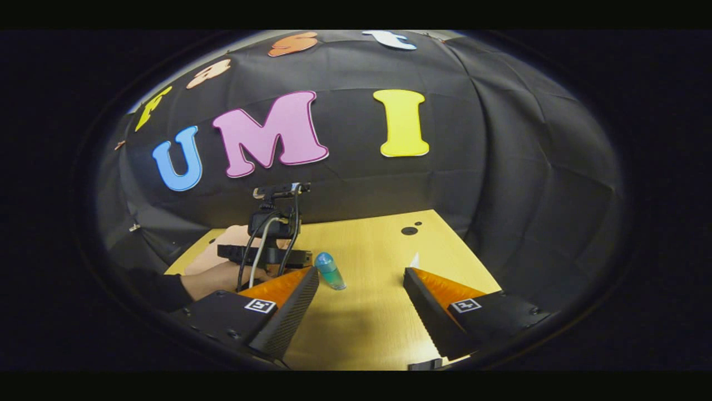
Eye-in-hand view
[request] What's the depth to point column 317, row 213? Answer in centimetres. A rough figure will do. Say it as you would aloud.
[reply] Sixty-six centimetres.
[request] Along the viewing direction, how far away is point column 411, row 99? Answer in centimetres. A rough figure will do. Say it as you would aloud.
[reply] Forty-eight centimetres.
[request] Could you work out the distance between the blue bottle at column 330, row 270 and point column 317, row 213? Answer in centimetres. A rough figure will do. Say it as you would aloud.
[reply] Thirty-six centimetres.
